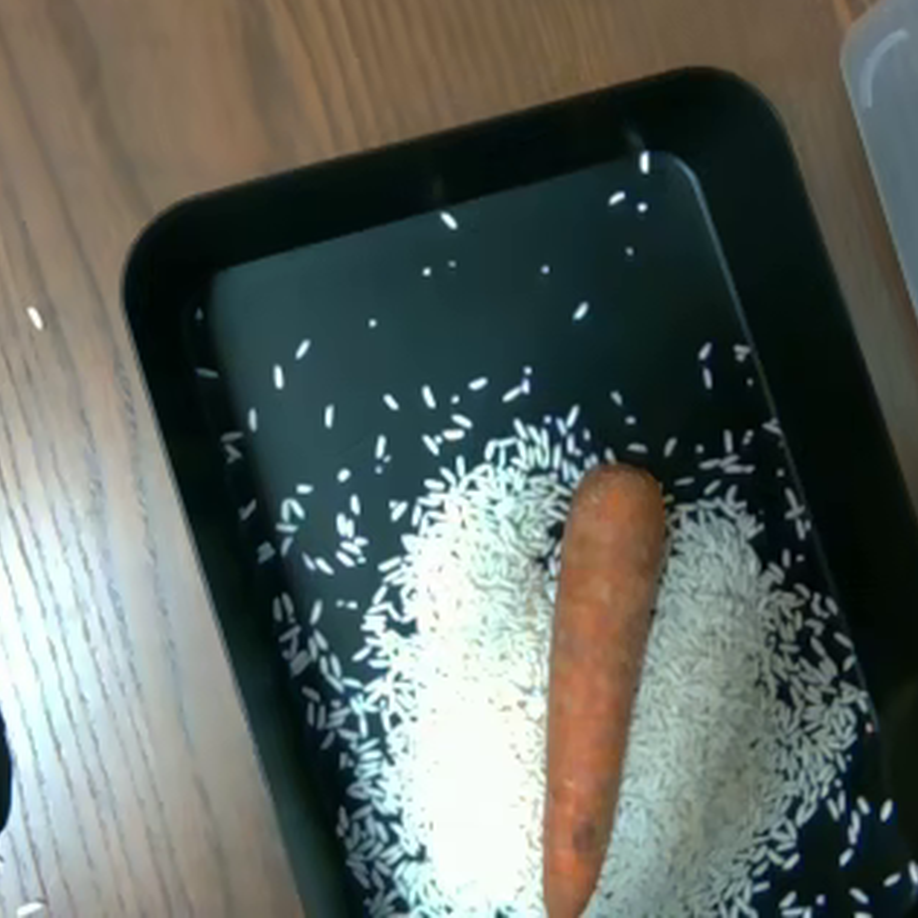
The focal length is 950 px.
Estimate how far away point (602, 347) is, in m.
0.290
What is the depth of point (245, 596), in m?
0.267
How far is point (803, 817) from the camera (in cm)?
28.4
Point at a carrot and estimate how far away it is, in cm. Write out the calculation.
Position in the image: (602, 634)
Edge pixels: (550, 685), (634, 697)
Size in the image = sqrt((634 - 550)**2 + (697 - 685)**2) = 85 px
True size ~ 2.3 cm
Distance = focal length * true size / size in the image = 950 * 2.3 / 85 = 25.7 cm
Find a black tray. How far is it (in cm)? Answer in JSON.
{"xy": [172, 280], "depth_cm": 26.2}
